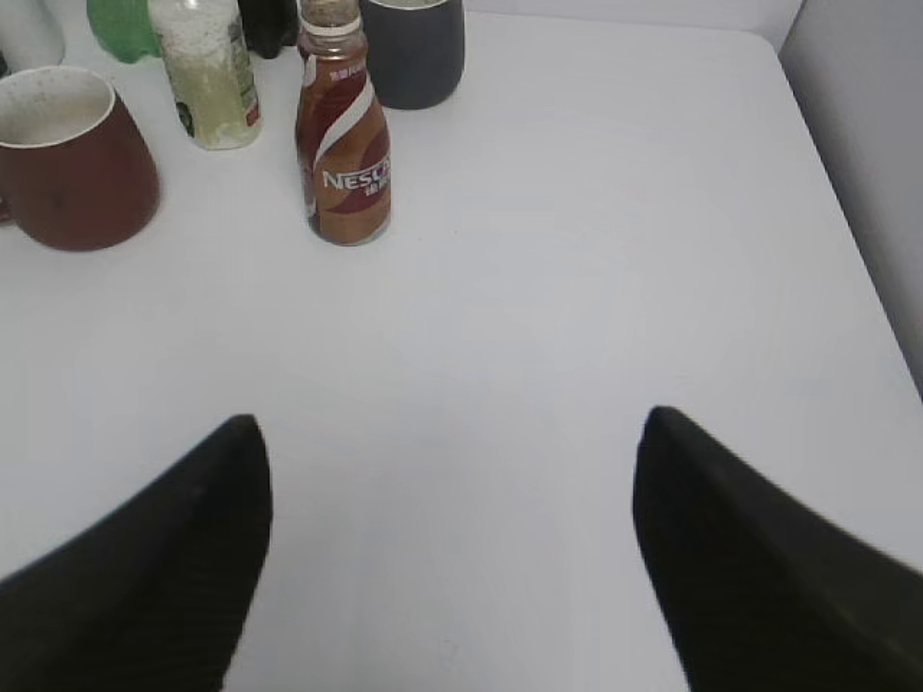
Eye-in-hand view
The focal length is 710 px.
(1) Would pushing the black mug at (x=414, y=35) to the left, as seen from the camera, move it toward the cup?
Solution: yes
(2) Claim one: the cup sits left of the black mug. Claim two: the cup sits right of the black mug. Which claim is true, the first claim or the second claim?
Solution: the first claim
